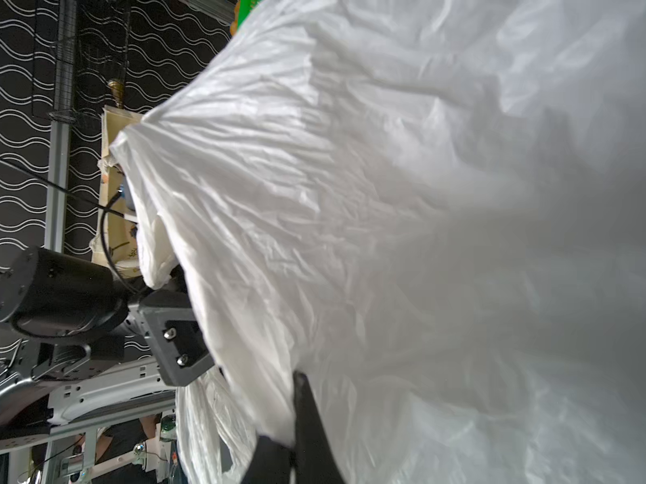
the point at (55, 162) depth from viewpoint: 20 inches.
3D dist the point at (55, 162) to the point at (345, 453): 29 inches.
straight-line distance the point at (93, 276) to the point at (8, 227): 21 inches.
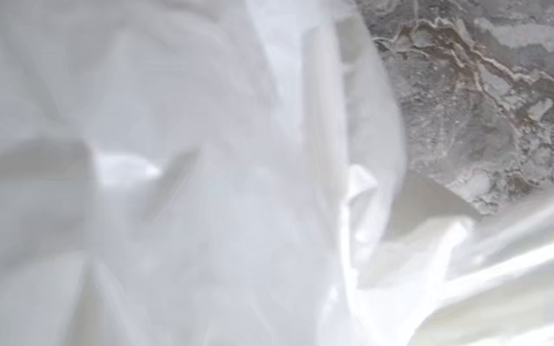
the point at (485, 8) depth from viewpoint: 9 inches.
3D dist the point at (430, 82) to the point at (526, 77): 2 inches.
straight-line distance the point at (529, 114) to the point at (485, 8): 2 inches.
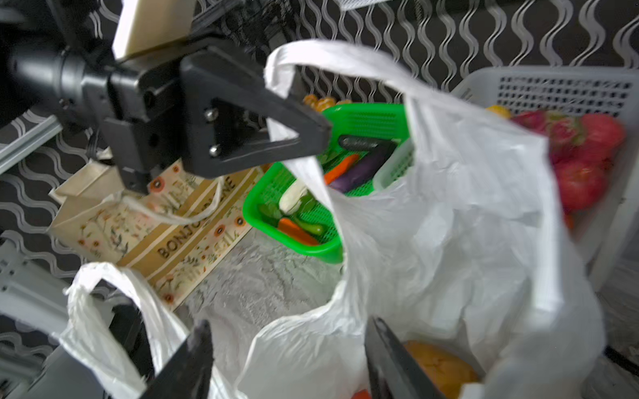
the point at (54, 366) depth from viewpoint: 24 inches.
3D dist the point at (472, 309) to the point at (282, 210): 16 inches.
straight-line distance the point at (5, 191) to the point at (132, 10): 27 inches.
